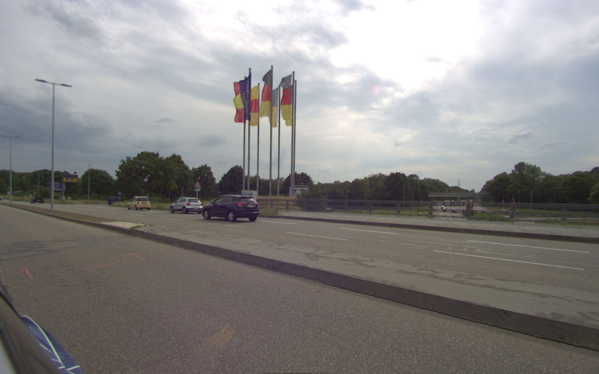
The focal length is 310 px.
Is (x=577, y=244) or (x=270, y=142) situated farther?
(x=270, y=142)

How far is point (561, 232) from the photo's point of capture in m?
12.1

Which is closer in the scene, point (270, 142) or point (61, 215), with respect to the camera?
point (61, 215)

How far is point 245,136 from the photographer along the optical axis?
49.1 meters

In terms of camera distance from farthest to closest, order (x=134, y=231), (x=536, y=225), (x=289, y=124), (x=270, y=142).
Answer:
(x=289, y=124) > (x=270, y=142) > (x=536, y=225) > (x=134, y=231)

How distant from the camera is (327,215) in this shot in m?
21.3

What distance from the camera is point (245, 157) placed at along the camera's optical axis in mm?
49108

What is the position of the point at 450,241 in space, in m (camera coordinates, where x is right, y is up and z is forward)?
(5.05, -1.75, 10.13)

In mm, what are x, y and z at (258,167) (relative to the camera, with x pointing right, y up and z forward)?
(-6034, 3002, 52201)

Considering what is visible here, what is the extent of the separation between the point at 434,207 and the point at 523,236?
7514mm

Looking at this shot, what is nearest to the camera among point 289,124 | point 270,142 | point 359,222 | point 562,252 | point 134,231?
point 562,252

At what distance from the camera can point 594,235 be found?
37.8ft

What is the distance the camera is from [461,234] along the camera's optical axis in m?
12.6

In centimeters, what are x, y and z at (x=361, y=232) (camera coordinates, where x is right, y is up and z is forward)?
(264, -178, 1236)

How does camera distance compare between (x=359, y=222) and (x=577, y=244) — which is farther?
(x=359, y=222)

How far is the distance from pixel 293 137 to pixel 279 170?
7.66 metres

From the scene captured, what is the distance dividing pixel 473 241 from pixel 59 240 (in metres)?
12.5

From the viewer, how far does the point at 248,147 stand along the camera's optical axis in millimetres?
45684

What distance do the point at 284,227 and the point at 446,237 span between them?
20.3 ft

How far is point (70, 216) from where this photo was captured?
17.2m

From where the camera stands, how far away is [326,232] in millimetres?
11909

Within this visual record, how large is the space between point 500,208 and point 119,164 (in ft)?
247

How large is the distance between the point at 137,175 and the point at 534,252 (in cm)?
8183
